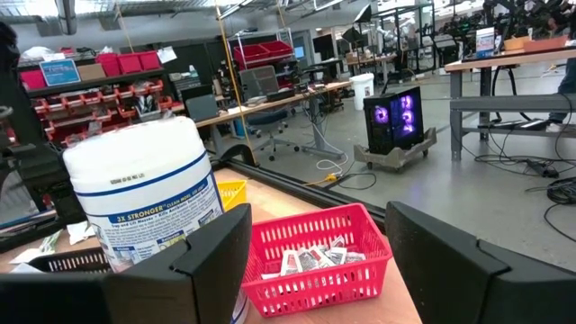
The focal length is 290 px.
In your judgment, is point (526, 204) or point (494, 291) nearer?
point (494, 291)

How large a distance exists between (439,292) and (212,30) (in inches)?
197.89

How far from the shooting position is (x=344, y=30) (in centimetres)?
474.9

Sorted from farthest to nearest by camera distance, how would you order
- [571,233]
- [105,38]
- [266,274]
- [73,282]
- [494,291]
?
[105,38], [571,233], [266,274], [494,291], [73,282]

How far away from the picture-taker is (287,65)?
3.411 meters

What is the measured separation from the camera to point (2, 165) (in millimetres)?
385

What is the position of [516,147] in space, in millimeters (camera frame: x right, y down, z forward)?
(1805, -130, 2279)

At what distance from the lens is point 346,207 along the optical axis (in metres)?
0.363

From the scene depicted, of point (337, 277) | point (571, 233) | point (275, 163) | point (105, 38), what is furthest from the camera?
point (105, 38)

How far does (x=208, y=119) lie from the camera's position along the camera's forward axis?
210.3cm

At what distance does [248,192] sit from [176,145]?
0.436 metres

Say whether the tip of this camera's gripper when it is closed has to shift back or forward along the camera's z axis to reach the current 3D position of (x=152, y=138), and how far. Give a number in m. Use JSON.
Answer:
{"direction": "forward", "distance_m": 0.065}

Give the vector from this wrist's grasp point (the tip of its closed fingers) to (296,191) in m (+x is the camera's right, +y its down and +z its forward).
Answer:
(0.005, 0.033, 0.434)

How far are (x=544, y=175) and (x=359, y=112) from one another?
8.779ft

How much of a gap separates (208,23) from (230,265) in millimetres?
5020

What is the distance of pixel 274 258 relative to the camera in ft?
1.212

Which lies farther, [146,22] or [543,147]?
[146,22]

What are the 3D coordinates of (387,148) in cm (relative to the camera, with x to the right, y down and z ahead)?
(79.8, -11.7, 233.6)

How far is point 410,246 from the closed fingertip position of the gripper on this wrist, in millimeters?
35

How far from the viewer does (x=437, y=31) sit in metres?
4.339

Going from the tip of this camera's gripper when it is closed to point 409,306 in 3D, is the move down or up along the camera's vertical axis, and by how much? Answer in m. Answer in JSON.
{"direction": "down", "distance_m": 0.116}

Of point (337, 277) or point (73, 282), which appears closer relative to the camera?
point (73, 282)

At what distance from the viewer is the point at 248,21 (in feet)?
14.892

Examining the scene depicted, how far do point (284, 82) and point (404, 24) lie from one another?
259.1 centimetres

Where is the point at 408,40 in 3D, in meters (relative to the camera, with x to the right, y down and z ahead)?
(1.888, -1.943, 4.547)

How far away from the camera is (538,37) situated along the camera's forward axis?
1613mm

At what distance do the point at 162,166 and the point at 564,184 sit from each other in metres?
2.189
